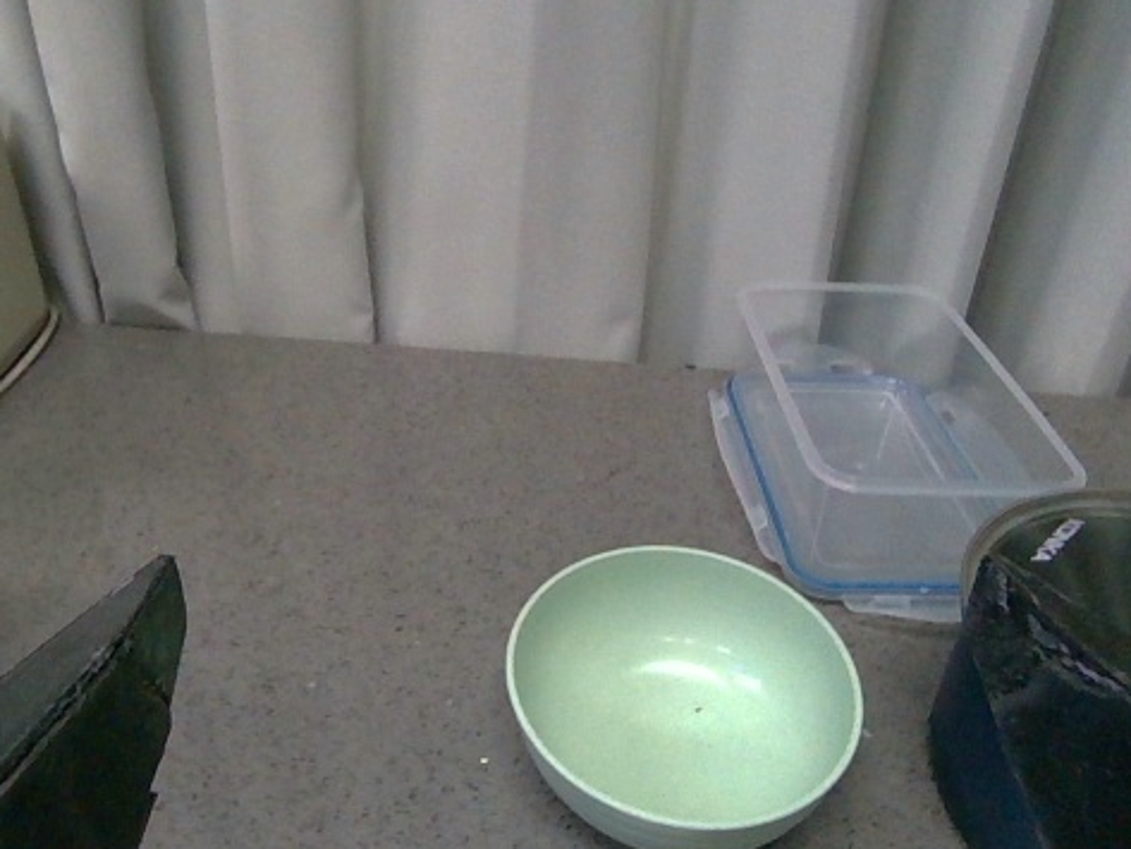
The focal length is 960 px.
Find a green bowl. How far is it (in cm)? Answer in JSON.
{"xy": [682, 694], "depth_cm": 41.6}
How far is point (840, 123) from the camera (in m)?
0.583
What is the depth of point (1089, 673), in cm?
8.1
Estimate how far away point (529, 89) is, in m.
0.588
